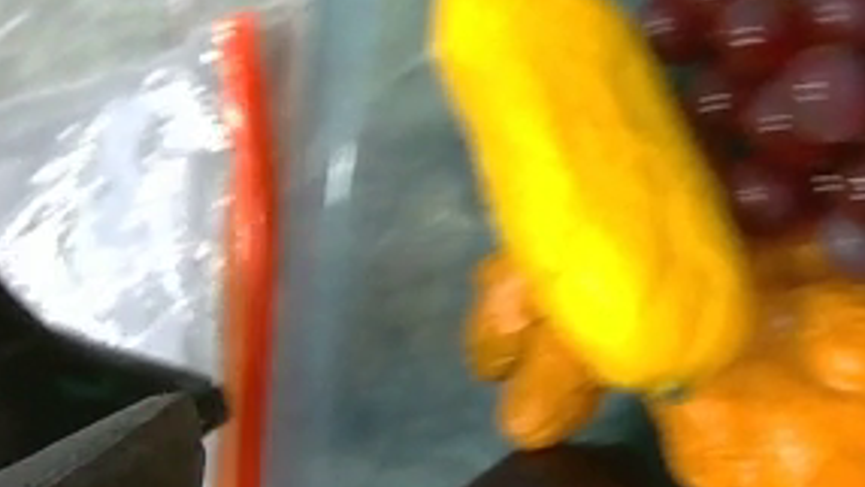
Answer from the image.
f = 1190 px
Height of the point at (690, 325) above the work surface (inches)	3
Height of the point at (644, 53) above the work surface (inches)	2
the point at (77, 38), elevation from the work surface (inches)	0
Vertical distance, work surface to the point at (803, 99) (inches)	3
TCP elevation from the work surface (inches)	7
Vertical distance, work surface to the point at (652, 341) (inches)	3
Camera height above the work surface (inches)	12
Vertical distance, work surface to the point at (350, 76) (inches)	0
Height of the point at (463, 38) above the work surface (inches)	3
